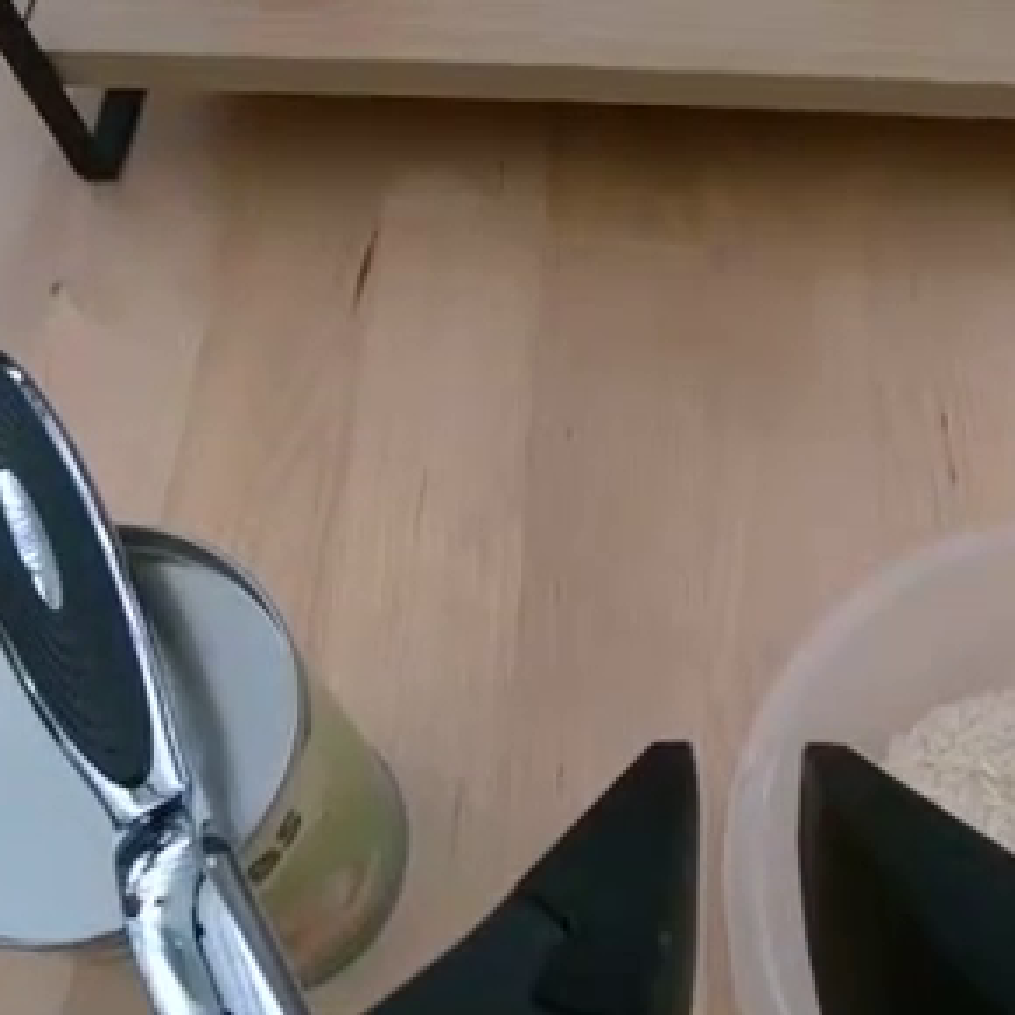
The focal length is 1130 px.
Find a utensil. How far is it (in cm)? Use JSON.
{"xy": [26, 498], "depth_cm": 17.2}
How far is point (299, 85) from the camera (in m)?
0.30
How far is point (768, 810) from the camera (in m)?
0.23
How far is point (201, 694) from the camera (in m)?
0.17
